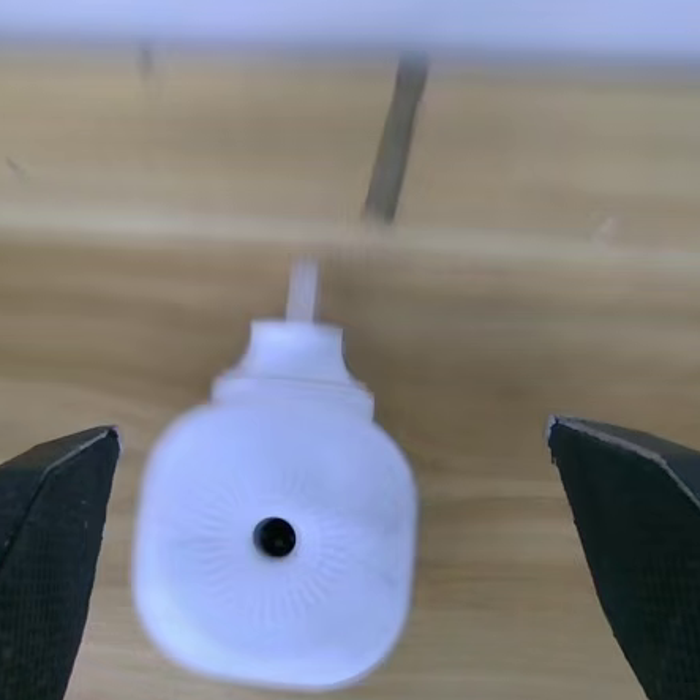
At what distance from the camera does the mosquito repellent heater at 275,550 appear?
119 millimetres

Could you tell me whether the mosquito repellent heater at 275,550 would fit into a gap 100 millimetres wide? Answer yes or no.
yes

